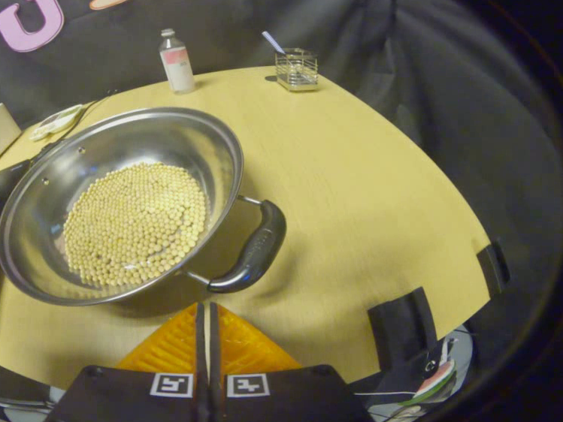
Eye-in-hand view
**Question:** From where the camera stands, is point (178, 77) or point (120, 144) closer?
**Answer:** Pretty sure it's point (120, 144).

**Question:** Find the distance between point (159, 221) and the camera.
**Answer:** 22.2 centimetres.

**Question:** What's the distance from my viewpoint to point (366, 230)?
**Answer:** Somewhere near 25.0 centimetres.

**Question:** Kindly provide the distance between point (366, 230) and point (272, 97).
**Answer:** The distance is about 36.6 centimetres.

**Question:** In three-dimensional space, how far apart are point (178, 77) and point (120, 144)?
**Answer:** Roughly 30.3 centimetres in a straight line.

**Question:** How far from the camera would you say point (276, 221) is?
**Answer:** Looks like 16.6 centimetres.

